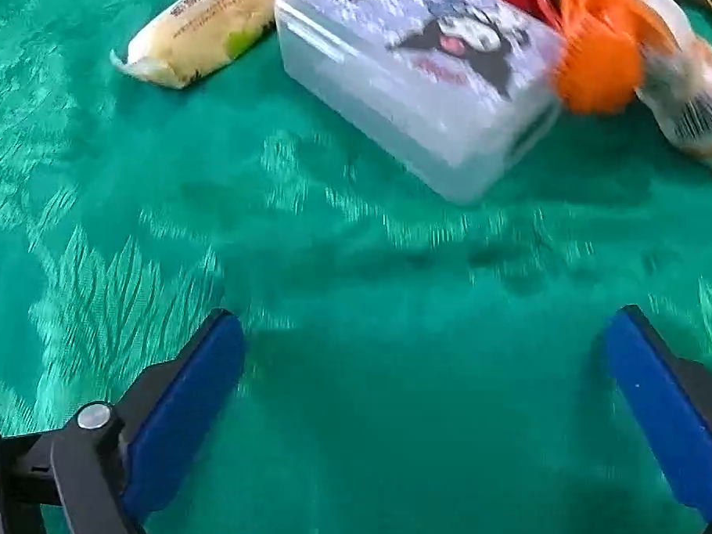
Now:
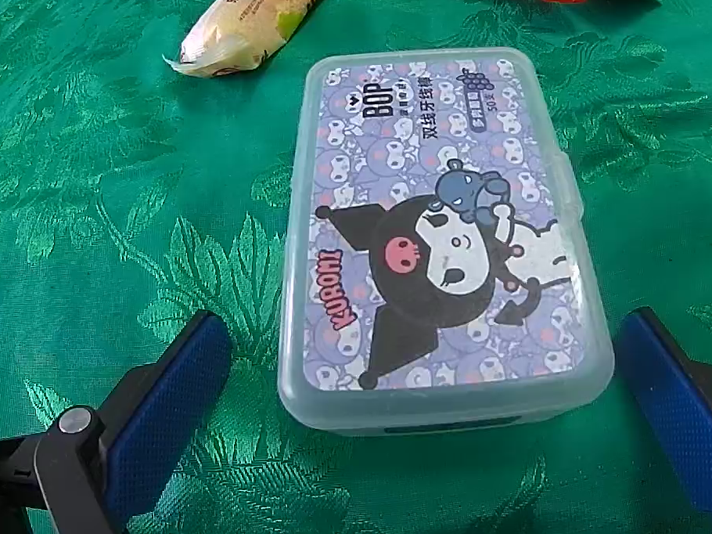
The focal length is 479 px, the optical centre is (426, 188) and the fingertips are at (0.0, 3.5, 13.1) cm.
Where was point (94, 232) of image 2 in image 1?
[16, 217]
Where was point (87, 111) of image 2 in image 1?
[44, 91]
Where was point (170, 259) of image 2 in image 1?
[63, 262]
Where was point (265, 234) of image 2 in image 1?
[141, 259]
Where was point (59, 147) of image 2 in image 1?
[14, 121]
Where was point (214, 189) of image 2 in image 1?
[111, 204]
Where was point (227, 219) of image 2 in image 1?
[113, 236]
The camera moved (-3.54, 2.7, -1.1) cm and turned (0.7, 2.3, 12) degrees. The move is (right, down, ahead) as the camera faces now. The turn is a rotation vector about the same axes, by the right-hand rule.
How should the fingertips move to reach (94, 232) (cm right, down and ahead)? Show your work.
Same point in image 1: (16, 217)
Lens distortion: too large to triangulate
Estimated depth ≈ 12.4 cm
Right of the camera ≈ -10.5 cm
Down from the camera ≈ 1.4 cm
Offset = (right, down, depth) - fingertips = (-10.5, 1.4, 12.4) - (0.0, 3.5, 13.1) = (-10.5, -2.1, -0.7) cm
Would closing now pinch that exact spot? no
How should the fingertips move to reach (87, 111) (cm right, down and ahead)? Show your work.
Same point in image 1: (44, 91)
Lens distortion: too large to triangulate
Estimated depth ≈ 15.6 cm
Right of the camera ≈ -13.7 cm
Down from the camera ≈ -3.1 cm
Offset = (right, down, depth) - fingertips = (-13.7, -3.1, 15.6) - (0.0, 3.5, 13.1) = (-13.7, -6.6, 2.5) cm
Would closing now pinch that exact spot? no
